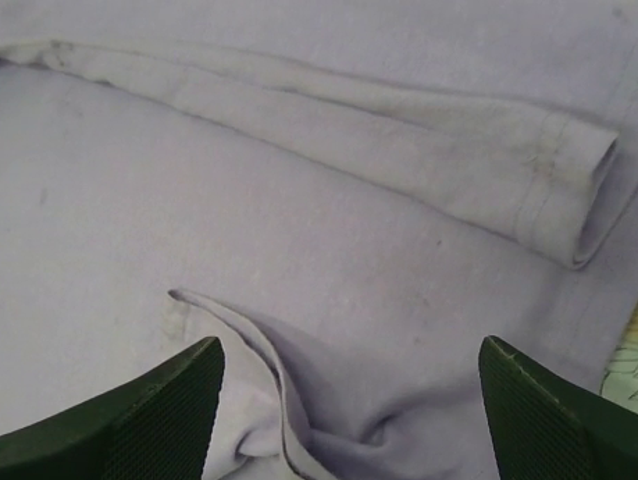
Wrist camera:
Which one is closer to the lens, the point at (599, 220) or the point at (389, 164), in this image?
The point at (599, 220)
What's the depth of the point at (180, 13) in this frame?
Roughly 286 millimeters
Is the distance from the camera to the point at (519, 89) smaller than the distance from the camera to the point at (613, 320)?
No
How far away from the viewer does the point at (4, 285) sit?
Roughly 364 millimeters
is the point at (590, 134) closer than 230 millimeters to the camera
Yes
